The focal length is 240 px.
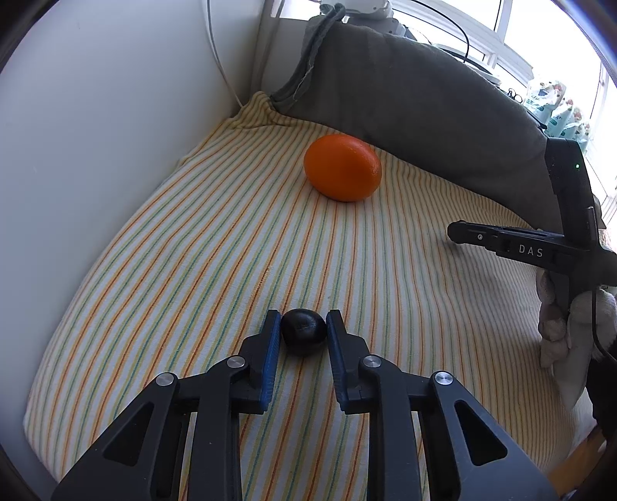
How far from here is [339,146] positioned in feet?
0.62

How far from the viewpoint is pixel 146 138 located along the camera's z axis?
0.15m

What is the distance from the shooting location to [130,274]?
0.12m

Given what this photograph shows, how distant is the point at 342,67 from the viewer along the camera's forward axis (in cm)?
24.6

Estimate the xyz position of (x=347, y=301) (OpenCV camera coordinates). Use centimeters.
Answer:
(2.7, 2.8, 14.3)

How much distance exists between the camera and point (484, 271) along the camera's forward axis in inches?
7.92

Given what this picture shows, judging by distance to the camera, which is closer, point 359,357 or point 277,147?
point 359,357

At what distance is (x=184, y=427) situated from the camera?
55mm

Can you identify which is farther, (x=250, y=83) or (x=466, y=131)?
(x=250, y=83)

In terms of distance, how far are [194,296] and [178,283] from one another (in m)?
0.01

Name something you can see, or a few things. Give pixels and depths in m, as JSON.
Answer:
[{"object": "small dark fruit", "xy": [304, 332], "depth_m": 0.108}]

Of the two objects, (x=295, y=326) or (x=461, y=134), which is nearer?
(x=295, y=326)

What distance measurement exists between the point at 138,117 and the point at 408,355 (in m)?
0.25

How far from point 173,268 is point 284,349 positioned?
0.08 metres

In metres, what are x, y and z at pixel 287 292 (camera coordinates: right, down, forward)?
(-0.010, 0.022, 0.139)

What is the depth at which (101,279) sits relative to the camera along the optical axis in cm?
11.0

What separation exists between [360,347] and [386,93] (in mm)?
324

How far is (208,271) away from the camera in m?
0.14
